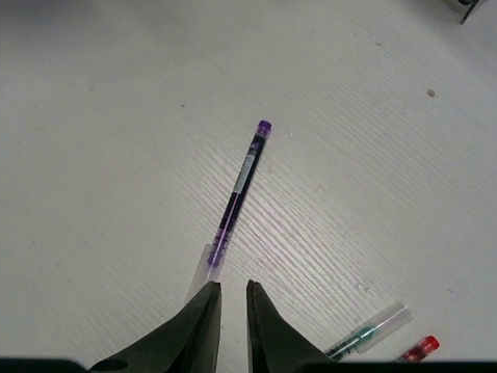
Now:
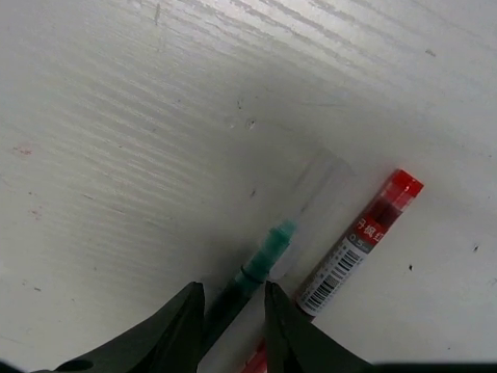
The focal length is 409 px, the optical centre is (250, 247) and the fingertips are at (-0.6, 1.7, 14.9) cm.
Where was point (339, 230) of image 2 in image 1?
[397, 352]
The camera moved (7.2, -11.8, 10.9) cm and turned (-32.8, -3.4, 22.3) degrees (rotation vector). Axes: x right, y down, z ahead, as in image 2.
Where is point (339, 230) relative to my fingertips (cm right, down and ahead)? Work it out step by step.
Match in image 1: (397, 352)
Lens distortion: small
Corrected for the turn = (397, 352) rotated by (32.8, 3.4, -22.3) degrees = (418, 40)
Disparity in y = 40 - 230 = -190 px
Pixels from centre = 40 - 247 = -207 px
Depth = (focal length * move down - pixels from centre * move ahead) / disparity = (409 * (-11.8) - (-207) * 10.9) / (-190) = (-4826.2 - (-2256.3)) / (-190) = -2569.9 / (-190) = 13.5 cm
Right of the camera = (x - centre x) * depth / focal length = (339 - 250) * 13.5 / 409 = 2.9 cm
Down from the camera = (y - centre y) * depth / focal length = (230 - 247) * 13.5 / 409 = -0.6 cm
Offset = (right, down, depth) - fingertips = (2.9, -0.6, 13.5) - (-0.6, 1.7, 14.9) = (3.5, -2.3, -1.4) cm
Would the fingertips close on that exact spot? no
